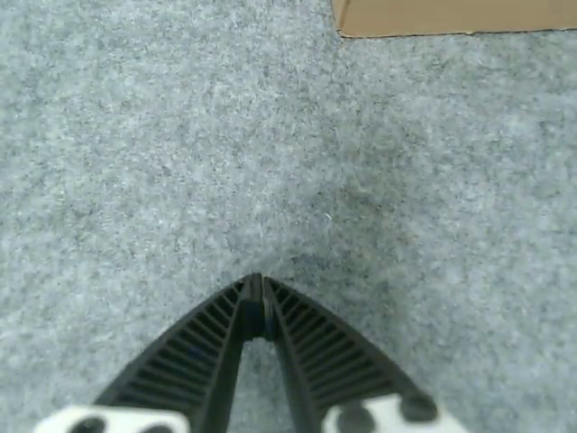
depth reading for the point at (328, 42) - 6 inches
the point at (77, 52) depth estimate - 5 inches
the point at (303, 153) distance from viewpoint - 6 inches
